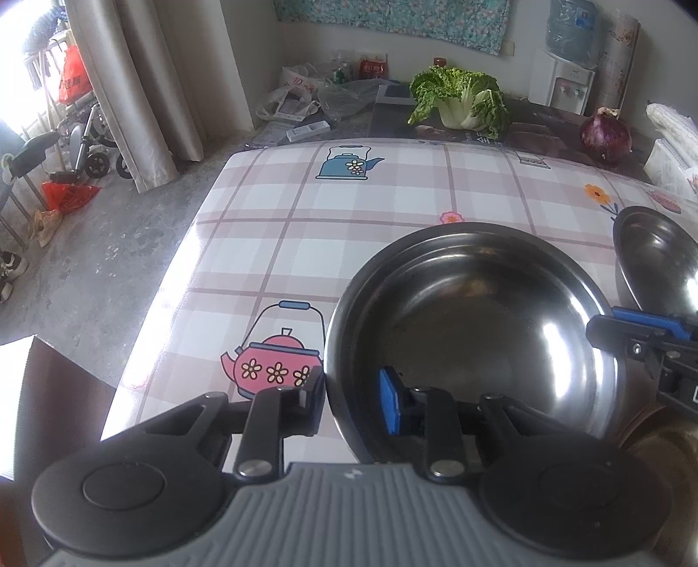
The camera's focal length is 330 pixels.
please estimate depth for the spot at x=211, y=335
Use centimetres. 22.3 cm.
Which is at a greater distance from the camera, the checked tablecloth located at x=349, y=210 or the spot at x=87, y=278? The spot at x=87, y=278.
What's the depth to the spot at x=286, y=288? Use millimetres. 240 mm.
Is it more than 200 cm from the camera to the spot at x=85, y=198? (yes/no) No.
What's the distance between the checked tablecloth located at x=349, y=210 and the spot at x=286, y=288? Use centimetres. 9.5 cm.
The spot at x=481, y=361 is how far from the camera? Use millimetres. 175 mm.
